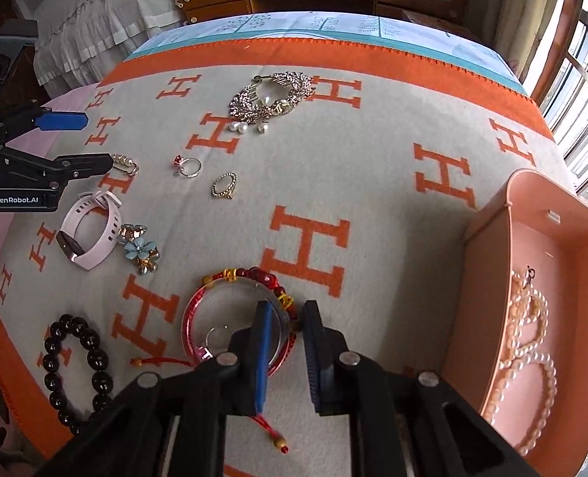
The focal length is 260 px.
- Quick check: how far is the surface at <115, 153> from the surface at <241, 143>, in centimeters? Use a full sentence.
- distance from the surface at <115, 153> to the surface at <241, 143> is roughly 12.8 centimeters
- How far from the camera would you say the surface at <115, 153> is, in centimeters? Use a full sentence.
- The depth of the surface at <115, 153> is 19.3 centimeters.
- So how far away from us is the surface at <241, 143> in this picture, in centimeters? Use a full sentence.
- In camera coordinates, the surface at <241, 143> has a depth of 18.1 centimeters.
- I want to know how far the surface at <145, 191> is from the camera. [centimeters] Use a full sentence.
- From the lens, the surface at <145, 191> is about 17.4 centimeters away.
- camera distance: the surface at <306, 16> less than the surface at <88, 309>?
- No.
- Give me the range from the camera to the surface at <164, 334>. [centimeters] Use a full sentence.
- The surface at <164, 334> has a depth from the camera of 13.0 centimeters.
- Estimate the true distance between the surface at <306, 16> and the surface at <145, 191>. [centimeters] Use a full sentence.
- The direct distance between the surface at <306, 16> and the surface at <145, 191> works out to 36.0 centimeters.
